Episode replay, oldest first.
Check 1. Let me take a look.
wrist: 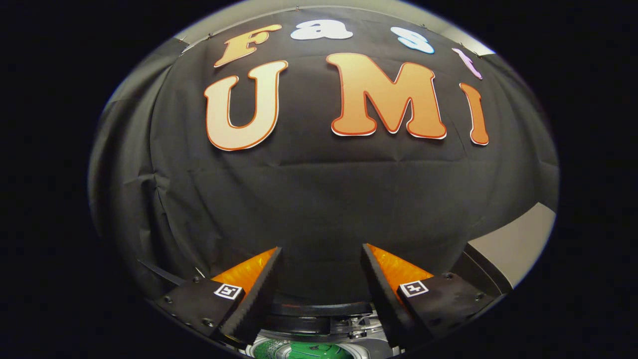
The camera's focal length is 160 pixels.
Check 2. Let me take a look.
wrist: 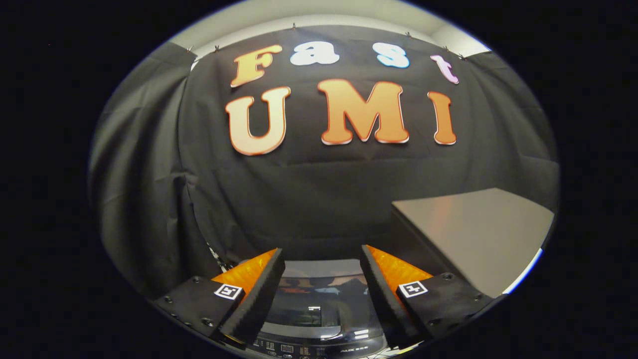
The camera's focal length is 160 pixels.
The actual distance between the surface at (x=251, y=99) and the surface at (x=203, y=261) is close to 99.4 cm.
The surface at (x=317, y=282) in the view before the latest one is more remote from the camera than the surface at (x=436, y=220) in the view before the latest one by 8.7 cm.
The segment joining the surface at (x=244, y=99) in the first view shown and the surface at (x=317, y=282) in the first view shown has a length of 81.8 cm.
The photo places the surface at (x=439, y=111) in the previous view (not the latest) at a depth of 36.7 cm.
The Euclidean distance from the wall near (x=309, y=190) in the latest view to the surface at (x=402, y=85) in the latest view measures 71.5 cm.
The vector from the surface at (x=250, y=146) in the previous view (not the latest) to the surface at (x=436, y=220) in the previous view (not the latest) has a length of 66.9 cm.
